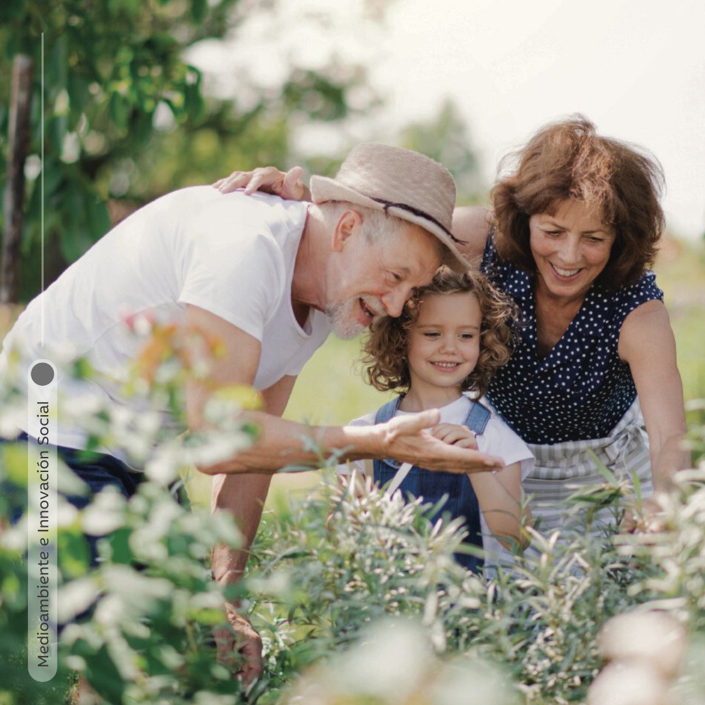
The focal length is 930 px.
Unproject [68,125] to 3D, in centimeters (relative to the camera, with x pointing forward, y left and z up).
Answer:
(470, 144, 115)

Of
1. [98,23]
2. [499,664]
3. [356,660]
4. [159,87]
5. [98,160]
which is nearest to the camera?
[356,660]

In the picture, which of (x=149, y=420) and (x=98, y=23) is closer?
(x=149, y=420)

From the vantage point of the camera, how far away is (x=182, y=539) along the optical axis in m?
1.16

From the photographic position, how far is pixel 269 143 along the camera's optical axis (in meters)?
17.0

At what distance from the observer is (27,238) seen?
20.3 ft

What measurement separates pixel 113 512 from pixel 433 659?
0.45 metres

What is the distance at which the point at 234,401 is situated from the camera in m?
1.13

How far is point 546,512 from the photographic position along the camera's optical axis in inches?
80.1

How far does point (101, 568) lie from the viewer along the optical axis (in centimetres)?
121

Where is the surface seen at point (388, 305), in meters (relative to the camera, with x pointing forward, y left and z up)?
(2.50, -0.10, 0.13)

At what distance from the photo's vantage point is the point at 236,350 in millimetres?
2033

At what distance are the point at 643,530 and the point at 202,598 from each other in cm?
82

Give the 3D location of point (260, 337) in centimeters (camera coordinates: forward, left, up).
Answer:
(209, 21, 3)

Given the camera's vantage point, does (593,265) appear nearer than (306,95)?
Yes

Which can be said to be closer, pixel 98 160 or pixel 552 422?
pixel 552 422

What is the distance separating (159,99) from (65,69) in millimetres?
511

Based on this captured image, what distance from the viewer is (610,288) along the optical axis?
113 inches

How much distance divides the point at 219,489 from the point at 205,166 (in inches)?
585

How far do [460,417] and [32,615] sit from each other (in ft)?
5.83

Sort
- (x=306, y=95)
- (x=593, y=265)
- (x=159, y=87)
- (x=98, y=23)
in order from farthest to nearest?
(x=306, y=95)
(x=98, y=23)
(x=159, y=87)
(x=593, y=265)

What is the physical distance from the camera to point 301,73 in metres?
15.6

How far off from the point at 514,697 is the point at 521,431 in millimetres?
1994
